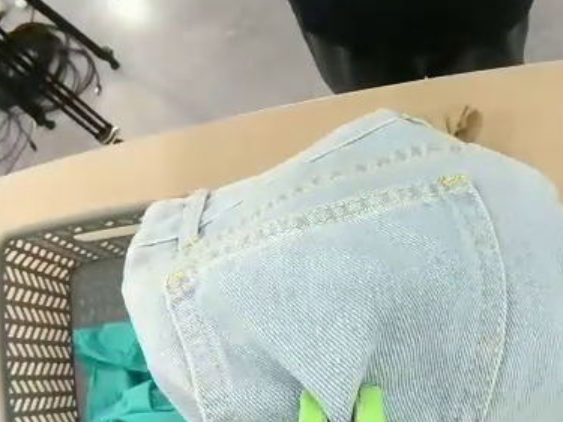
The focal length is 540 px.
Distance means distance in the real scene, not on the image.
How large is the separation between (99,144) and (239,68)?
1.639 feet

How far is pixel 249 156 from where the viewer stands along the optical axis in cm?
57.0

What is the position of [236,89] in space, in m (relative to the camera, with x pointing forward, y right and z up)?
(1.599, -0.137, 0.365)

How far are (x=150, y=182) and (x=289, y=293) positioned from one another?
47.2 centimetres

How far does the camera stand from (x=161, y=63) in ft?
5.524

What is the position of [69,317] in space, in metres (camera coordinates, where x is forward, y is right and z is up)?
(0.556, -0.233, -0.113)

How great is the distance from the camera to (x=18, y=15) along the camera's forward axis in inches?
75.47

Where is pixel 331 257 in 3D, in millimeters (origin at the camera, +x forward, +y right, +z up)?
(142, 13, -12)

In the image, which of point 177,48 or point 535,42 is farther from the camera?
point 177,48

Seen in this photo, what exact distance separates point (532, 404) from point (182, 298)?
0.106m

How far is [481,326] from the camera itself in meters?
0.138

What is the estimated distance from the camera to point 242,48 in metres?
1.635

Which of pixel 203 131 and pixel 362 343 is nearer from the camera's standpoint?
pixel 362 343

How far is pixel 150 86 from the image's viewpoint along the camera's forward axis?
1.668 m

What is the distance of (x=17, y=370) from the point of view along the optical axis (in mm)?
450

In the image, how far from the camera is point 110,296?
1.821ft

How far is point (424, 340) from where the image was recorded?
5.38 inches

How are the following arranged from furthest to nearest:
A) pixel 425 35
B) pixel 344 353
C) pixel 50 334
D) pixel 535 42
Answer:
pixel 535 42
pixel 425 35
pixel 50 334
pixel 344 353

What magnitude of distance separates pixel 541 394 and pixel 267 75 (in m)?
1.523

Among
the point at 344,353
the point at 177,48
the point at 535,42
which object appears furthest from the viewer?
the point at 177,48

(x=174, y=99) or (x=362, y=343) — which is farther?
(x=174, y=99)

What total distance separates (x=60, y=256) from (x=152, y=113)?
3.842 ft

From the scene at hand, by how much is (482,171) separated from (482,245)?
25 millimetres
